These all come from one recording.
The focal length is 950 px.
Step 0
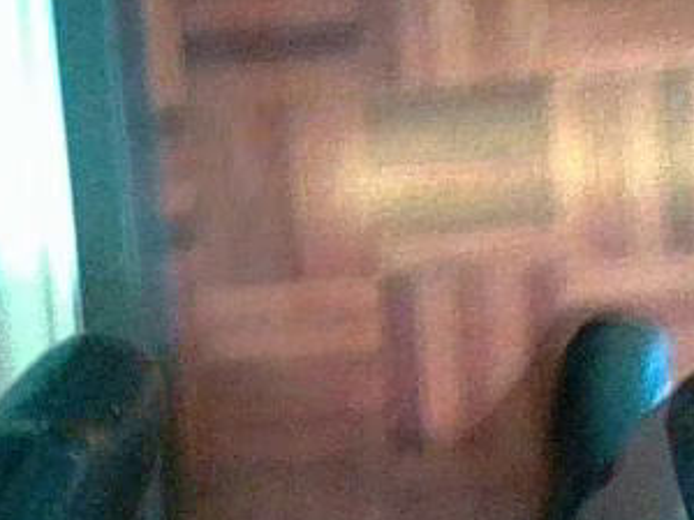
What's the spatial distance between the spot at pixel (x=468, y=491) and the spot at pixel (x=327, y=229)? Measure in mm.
206

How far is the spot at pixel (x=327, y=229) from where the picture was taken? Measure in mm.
648

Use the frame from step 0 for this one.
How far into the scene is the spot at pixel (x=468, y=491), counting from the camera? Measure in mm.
635

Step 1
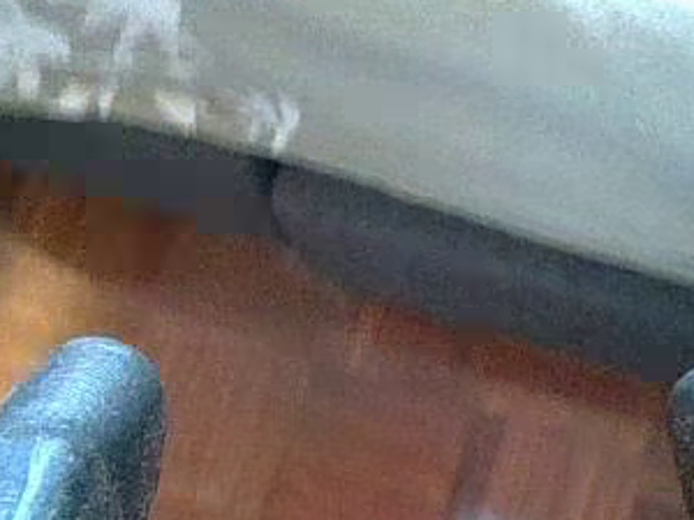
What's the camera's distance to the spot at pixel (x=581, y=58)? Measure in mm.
295

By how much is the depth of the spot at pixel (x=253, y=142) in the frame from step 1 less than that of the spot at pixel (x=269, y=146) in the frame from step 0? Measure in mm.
241

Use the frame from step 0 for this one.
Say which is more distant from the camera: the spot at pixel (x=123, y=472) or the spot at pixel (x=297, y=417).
spot at pixel (x=297, y=417)

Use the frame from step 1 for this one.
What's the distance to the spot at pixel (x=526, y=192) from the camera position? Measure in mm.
374

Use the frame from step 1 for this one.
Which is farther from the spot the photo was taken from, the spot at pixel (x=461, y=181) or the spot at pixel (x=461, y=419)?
spot at pixel (x=461, y=419)

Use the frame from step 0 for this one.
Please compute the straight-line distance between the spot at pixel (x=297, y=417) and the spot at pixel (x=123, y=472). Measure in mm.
563

